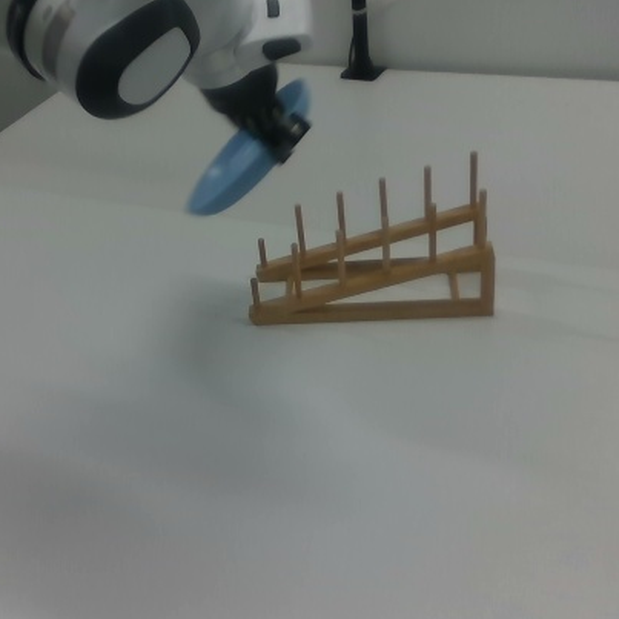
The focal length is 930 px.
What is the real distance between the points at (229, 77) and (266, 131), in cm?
12.7
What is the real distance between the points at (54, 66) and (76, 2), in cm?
5.2
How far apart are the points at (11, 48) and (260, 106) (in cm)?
23.1
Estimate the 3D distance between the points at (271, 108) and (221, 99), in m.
0.05
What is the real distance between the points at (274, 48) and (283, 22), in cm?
2.3
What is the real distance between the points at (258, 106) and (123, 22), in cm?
20.1
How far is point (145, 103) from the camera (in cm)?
73.6
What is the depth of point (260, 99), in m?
0.86
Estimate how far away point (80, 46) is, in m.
0.70
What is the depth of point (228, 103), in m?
0.85
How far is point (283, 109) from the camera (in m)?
0.88
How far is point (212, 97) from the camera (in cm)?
85.2
